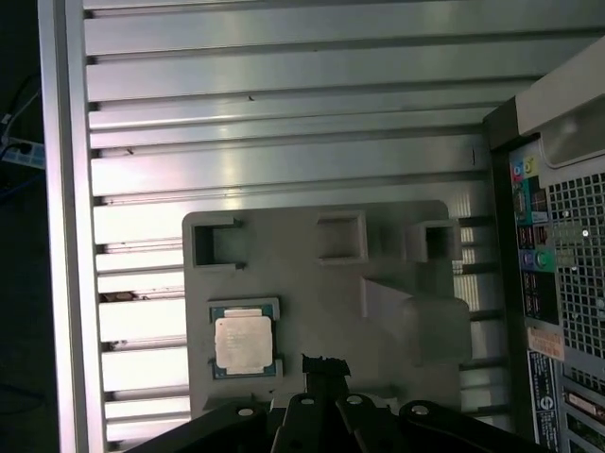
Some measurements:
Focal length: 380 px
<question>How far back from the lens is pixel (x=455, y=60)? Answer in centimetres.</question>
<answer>Approx. 31.8 centimeters.</answer>
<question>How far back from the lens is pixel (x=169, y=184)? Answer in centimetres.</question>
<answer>Approx. 30.8 centimeters.</answer>
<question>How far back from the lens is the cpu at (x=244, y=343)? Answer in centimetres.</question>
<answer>Approx. 28.3 centimeters.</answer>
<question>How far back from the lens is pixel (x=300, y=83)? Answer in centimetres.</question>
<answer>Approx. 31.4 centimeters.</answer>
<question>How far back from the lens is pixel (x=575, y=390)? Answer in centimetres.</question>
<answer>Approx. 26.6 centimeters.</answer>
